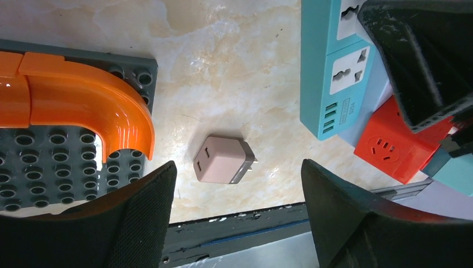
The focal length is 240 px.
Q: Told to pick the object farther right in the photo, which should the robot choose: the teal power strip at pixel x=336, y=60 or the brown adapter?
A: The teal power strip.
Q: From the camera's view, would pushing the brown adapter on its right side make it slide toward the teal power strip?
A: No.
